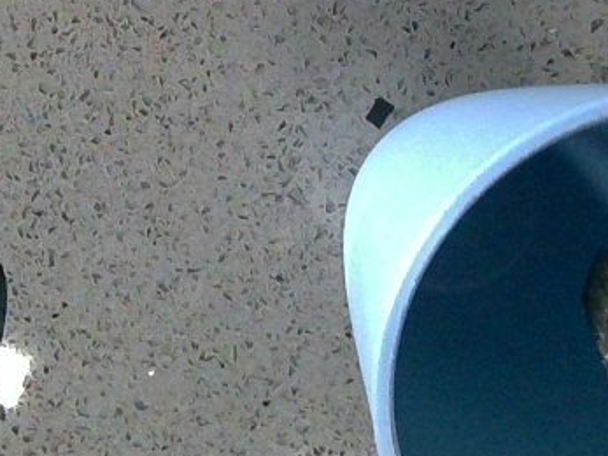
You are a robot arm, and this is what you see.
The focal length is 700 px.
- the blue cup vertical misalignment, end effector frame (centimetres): up by 2.3
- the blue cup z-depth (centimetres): 8.5
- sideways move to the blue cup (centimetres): right by 2.5
